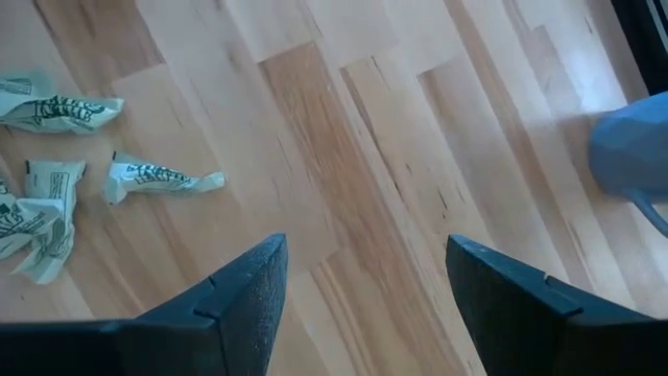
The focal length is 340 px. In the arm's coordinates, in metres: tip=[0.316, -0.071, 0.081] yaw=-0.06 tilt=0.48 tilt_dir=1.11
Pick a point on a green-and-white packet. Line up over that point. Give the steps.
Green-and-white packet: pixel (138, 175)
Spot straight below the gripper: (322, 233)
Error right in the image ≈ -0.095 m
Error up in the image ≈ 0.028 m
Image right, in the arm's axes = (cos(yaw), sin(yaw)) = (cos(-0.06), sin(-0.06)) = (0.998, -0.060)
Image up, in the arm's axes = (-sin(yaw), cos(yaw)) = (0.060, 0.998)
Move = error right * image right + error up * image up = -0.095 * (0.998, -0.060) + 0.028 * (0.060, 0.998) = (-0.093, 0.034) m
Goal = tip + move = (0.316, -0.071) + (-0.093, 0.034) = (0.223, -0.037) m
Distance to move = sqrt((-0.093)^2 + 0.034^2) = 0.099 m
Lined up before the move (within 0.02 m)? 0.099 >= 0.02, so no
